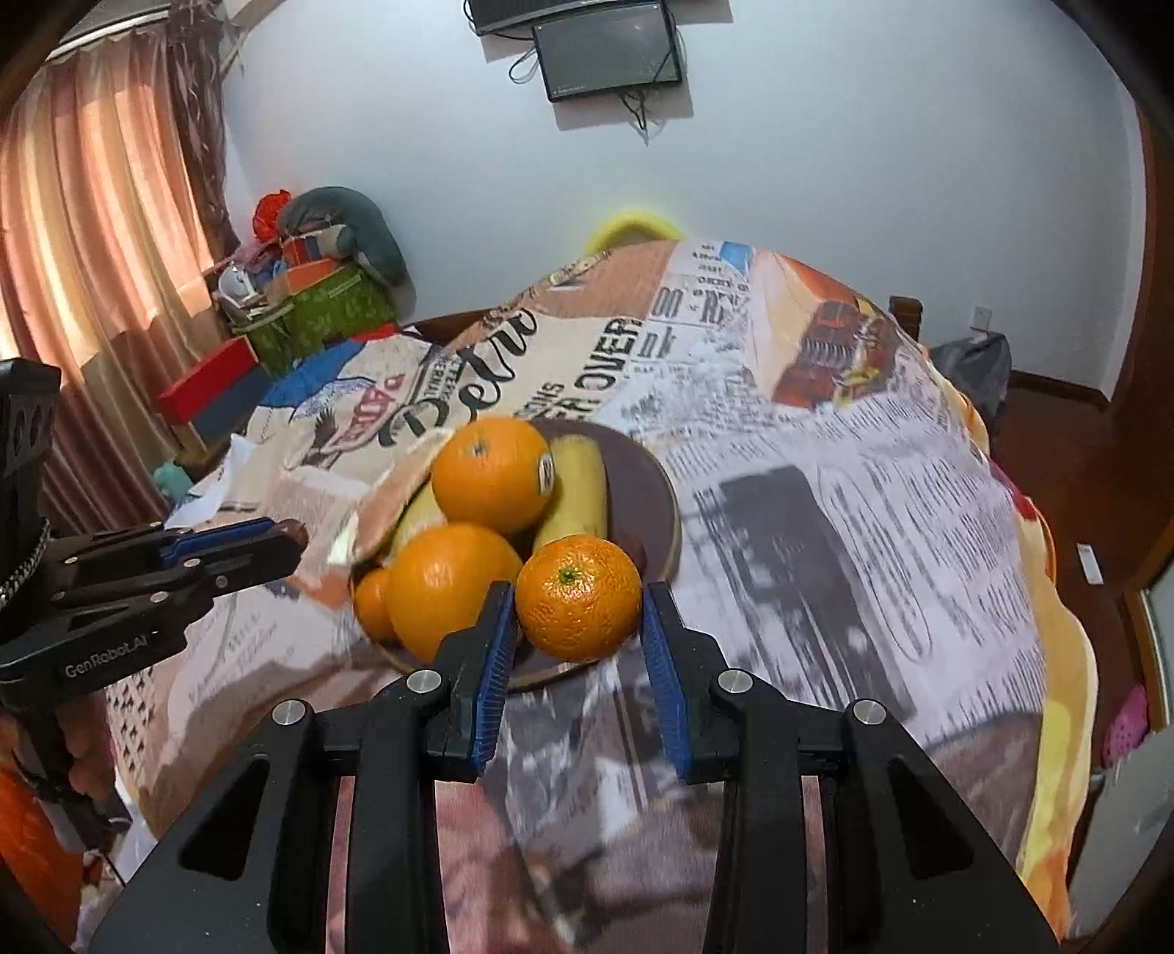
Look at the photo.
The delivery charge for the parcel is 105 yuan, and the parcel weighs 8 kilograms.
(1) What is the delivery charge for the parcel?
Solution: The delivery charge is 105 yuan.
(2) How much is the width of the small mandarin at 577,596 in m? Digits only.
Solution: 0.033
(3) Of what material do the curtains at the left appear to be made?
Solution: Woven fabric
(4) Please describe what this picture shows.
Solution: A gripper holds an orange citrus fruit above a plate of fruit on a bed with a printed cover, while a second gripper is visible at the left.
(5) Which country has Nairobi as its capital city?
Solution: Kenya
